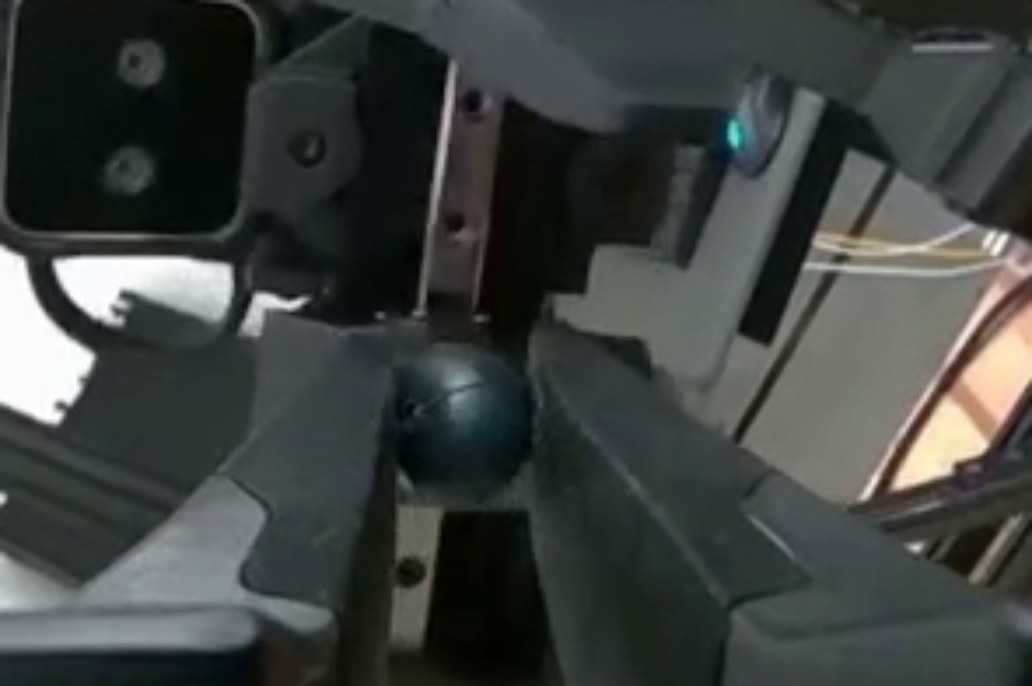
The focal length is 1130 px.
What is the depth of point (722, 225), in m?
1.039
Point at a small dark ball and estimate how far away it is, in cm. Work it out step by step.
Pixel: (456, 421)
Opposite edges: (463, 344), (463, 505)
Size in pixels = 505 − 344 = 161 px
Actual size ≈ 1.5 cm
Distance from the camera = focal length × actual size ÷ size in pixels = 1130 × 1.5 ÷ 161 = 10.5 cm
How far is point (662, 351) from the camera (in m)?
1.067
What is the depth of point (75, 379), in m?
3.433
